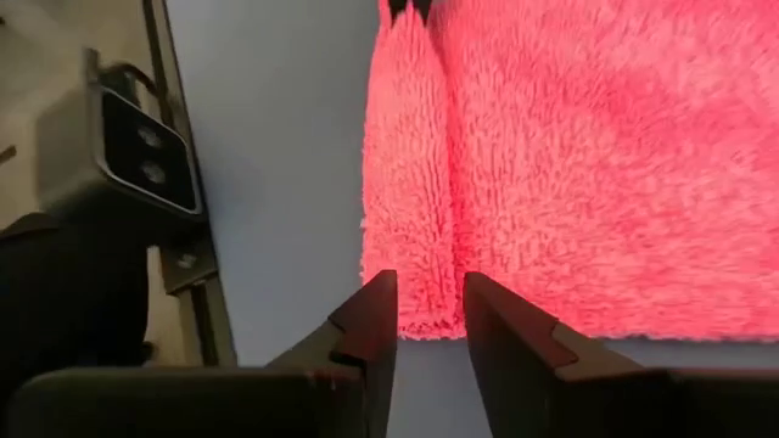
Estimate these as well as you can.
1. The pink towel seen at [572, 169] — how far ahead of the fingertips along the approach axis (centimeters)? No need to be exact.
4 centimeters
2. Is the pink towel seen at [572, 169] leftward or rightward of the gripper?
right
